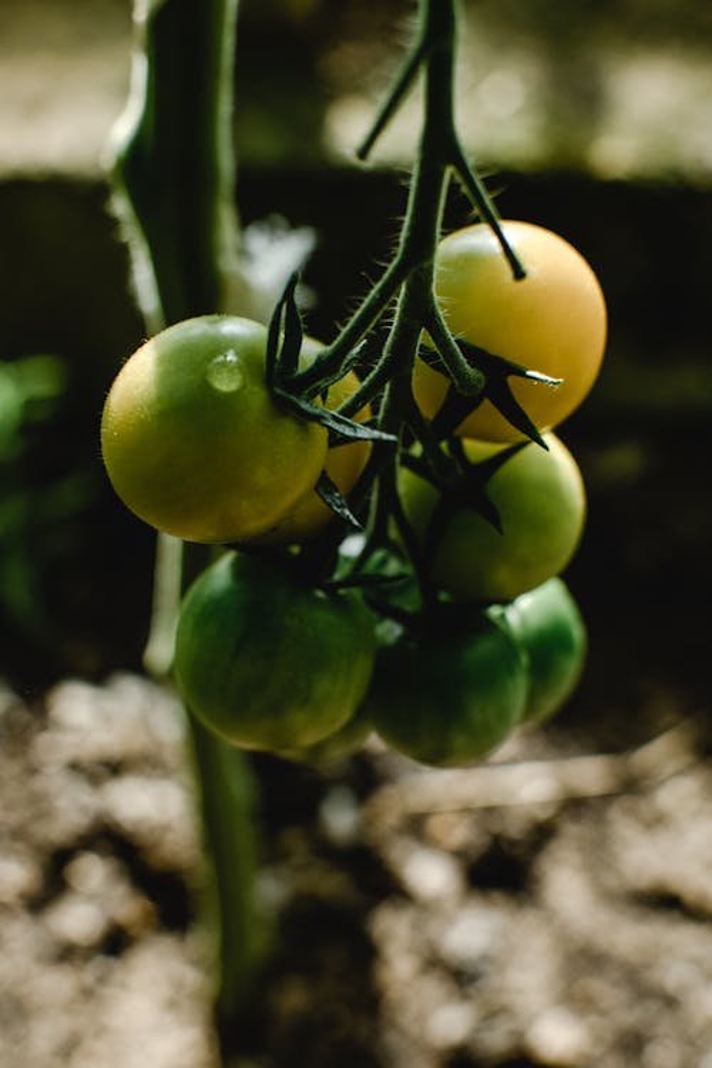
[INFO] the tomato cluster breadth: 86 mm
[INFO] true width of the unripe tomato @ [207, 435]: 30 mm
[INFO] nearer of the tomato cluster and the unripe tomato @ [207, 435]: the unripe tomato
